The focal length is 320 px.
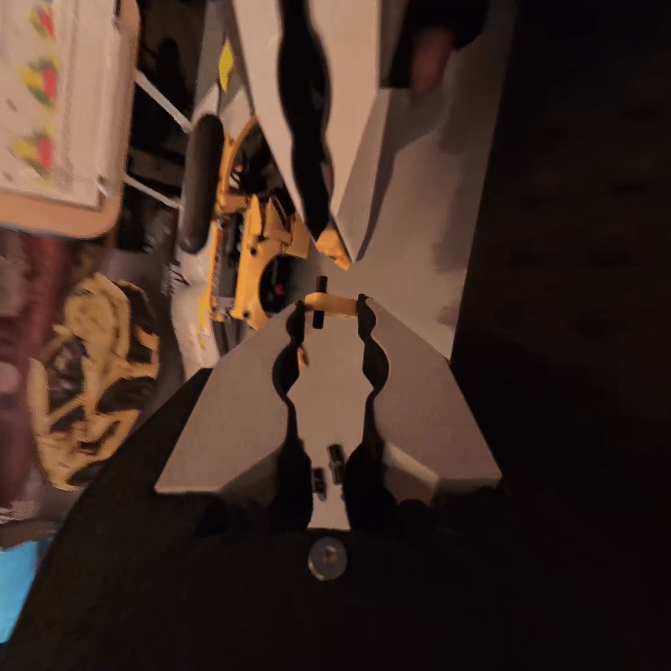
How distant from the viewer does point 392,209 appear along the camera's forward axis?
0.20 metres

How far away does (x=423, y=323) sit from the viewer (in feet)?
0.56

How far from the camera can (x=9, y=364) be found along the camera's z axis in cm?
41.9

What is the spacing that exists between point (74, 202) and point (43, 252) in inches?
3.17

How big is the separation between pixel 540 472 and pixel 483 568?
27 millimetres

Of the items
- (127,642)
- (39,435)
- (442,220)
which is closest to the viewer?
(127,642)

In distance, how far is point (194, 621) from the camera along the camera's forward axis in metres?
0.04

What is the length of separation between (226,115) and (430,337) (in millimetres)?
488

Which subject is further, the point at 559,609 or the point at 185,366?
the point at 185,366

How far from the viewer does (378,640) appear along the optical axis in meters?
0.04

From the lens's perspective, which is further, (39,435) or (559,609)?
(39,435)

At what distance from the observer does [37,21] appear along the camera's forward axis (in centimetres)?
39.7

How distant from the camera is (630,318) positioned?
0.299 ft

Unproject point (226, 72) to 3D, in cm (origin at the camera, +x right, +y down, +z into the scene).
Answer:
(-16.1, -39.4, 47.8)

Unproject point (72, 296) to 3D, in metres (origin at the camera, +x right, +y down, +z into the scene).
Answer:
(-0.370, -0.056, 0.456)

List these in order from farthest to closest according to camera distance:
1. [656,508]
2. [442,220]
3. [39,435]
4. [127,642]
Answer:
[39,435] > [442,220] > [656,508] > [127,642]

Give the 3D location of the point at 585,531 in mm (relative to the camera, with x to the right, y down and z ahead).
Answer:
(44, 34, 57)

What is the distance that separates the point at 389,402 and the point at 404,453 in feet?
0.05

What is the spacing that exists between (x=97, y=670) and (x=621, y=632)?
69 mm

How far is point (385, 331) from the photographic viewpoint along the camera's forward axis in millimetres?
110

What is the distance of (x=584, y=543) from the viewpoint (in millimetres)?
56

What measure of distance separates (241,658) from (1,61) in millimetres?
653

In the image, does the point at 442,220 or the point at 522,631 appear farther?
the point at 442,220
